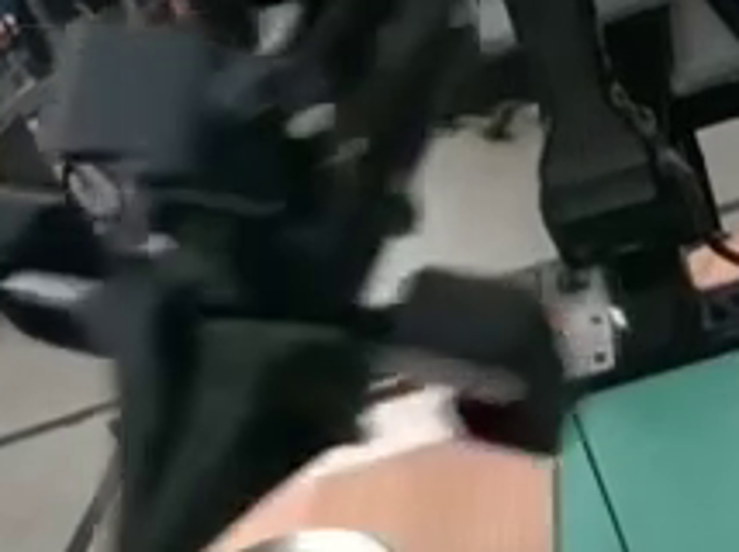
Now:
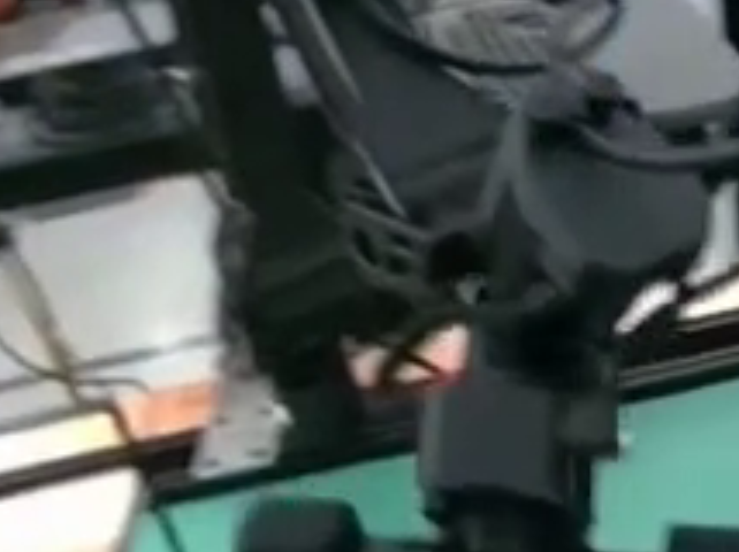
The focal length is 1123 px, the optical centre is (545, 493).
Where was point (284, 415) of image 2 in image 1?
[620, 320]
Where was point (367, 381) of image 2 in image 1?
[701, 283]
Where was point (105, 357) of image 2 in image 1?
hidden
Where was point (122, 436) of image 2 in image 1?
hidden
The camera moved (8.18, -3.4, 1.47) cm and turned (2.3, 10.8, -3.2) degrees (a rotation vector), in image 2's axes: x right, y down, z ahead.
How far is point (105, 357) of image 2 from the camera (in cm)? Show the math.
Match in image 1: hidden, so can't triangulate
Depth by eye ≈ 273.8 cm
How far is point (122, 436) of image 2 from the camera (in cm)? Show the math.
Match in image 1: hidden, so can't triangulate
Depth by eye ≈ 78.5 cm
